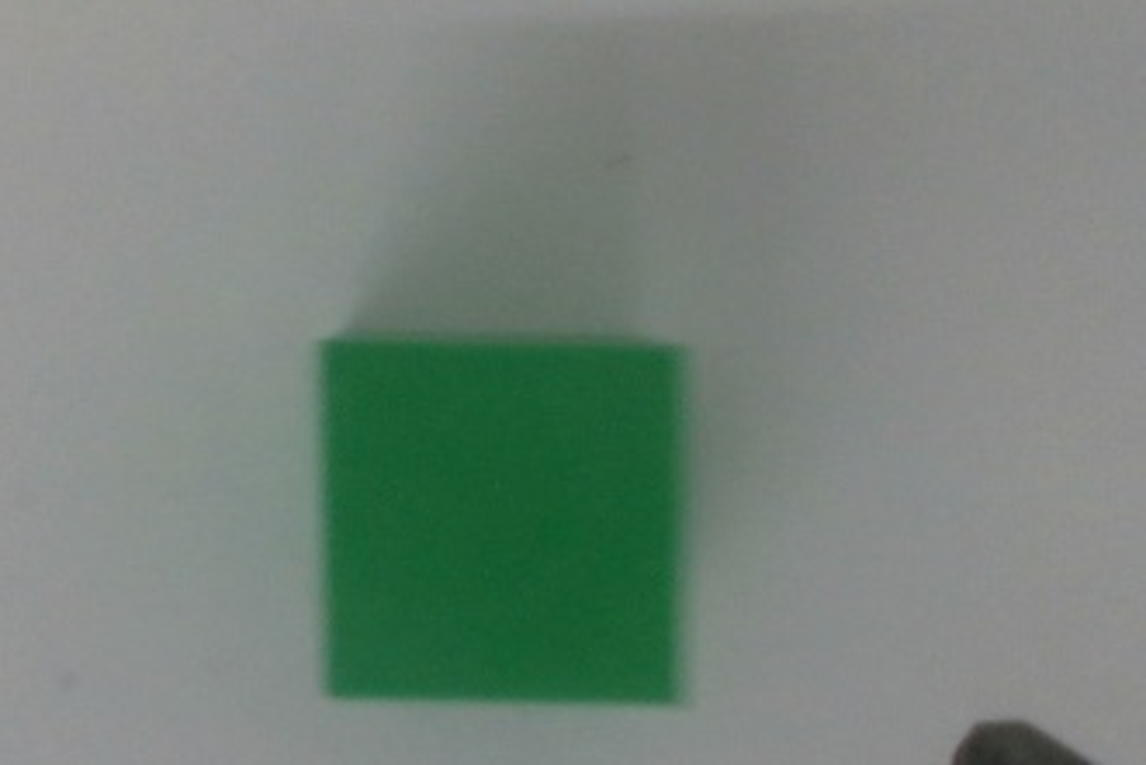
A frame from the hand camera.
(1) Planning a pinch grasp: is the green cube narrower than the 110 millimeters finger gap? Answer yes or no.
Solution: Yes
